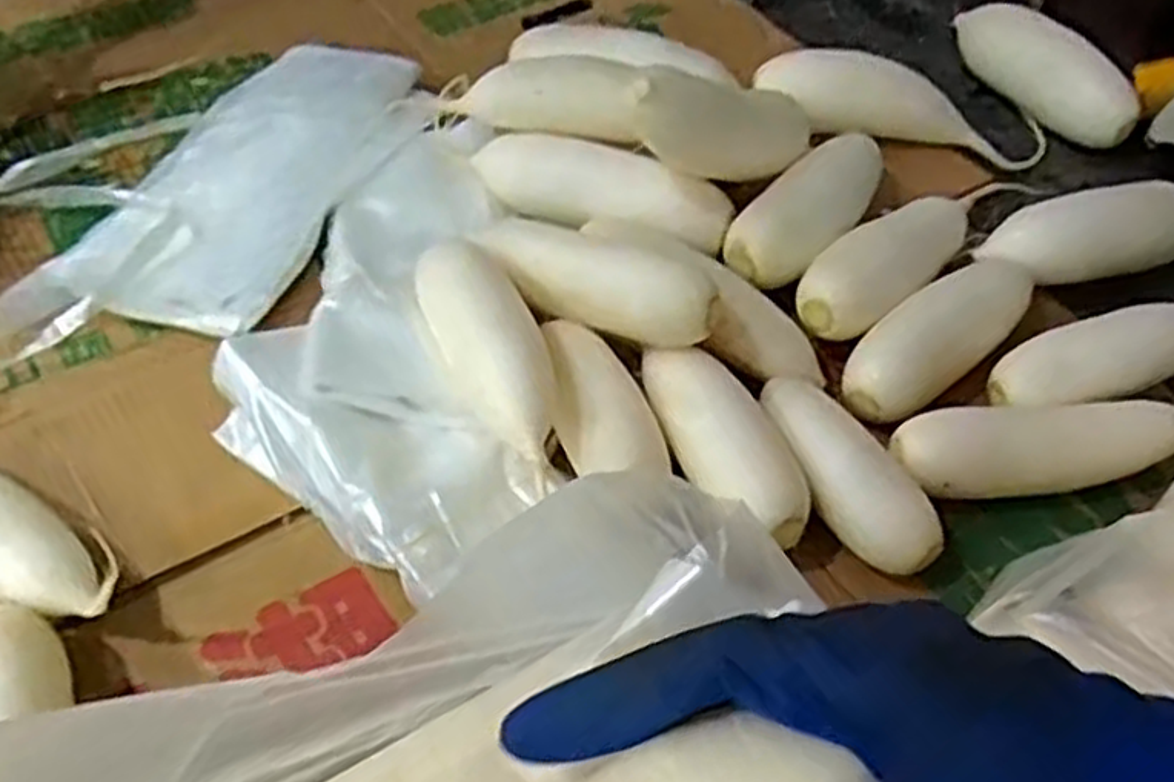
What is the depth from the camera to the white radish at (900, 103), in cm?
77.7
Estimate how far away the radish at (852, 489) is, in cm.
57.5
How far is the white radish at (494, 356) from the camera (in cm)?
57.0
